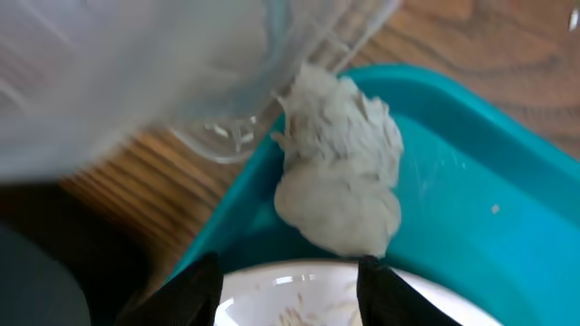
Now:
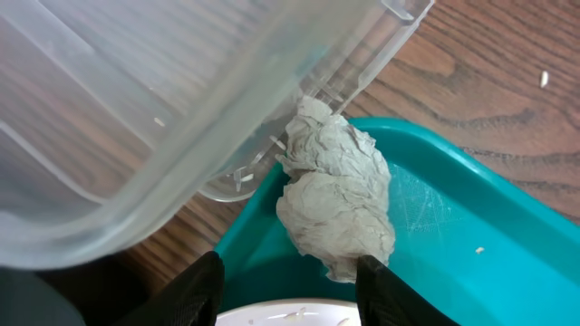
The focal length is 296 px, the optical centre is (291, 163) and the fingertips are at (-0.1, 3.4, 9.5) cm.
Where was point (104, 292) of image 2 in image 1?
[102, 258]
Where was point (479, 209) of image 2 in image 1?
[497, 165]
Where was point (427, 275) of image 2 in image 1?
[438, 239]
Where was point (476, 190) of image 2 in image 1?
[495, 144]
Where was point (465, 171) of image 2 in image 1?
[484, 123]
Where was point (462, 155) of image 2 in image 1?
[481, 104]
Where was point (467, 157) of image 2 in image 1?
[486, 105]
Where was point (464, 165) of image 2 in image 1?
[483, 115]
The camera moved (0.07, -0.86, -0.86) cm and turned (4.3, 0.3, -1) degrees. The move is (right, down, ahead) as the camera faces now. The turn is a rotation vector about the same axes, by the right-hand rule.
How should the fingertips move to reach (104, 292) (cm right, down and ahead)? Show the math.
Match in image 1: (102, 258)
Lens distortion: small
Without the rotation = (102, 258) rotated by (-4.3, -0.3, 1) degrees = (93, 280)
Parallax in y = 280 - 292 = -12 px
Pixels from centre = 280 - 163 = 117 px
Depth = (focal length * move down - pixels from centre * move ahead) / parallax = (296 * (-0.86) - 117 * (-0.86)) / (-12) = (-254.56 - (-100.62)) / (-12) = -153.94 / (-12) = 12.8 cm
Right of the camera = (x - centre x) * depth / focal length = (104 - 291) * 12.8 / 296 = -8.1 cm
Down from the camera = (y - centre y) * depth / focal length = (292 - 163) * 12.8 / 296 = 5.6 cm
Offset = (right, down, depth) - fingertips = (-8.1, 5.6, 12.8) - (-0.1, 3.4, 9.5) = (-8.0, 2.2, 3.3) cm
Between the fingers? no
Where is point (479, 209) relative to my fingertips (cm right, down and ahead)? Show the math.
Match in image 1: (497, 165)
Lens distortion: small, but the parallax is too slight for a reliable depth
Depth by eye ~ 12.3 cm
Right of the camera ~ 8.0 cm
Down from the camera ~ 1.9 cm
Offset = (right, down, depth) - fingertips = (8.0, 1.9, 12.3) - (-0.1, 3.4, 9.5) = (8.1, -1.5, 2.8) cm
Between the fingers? no
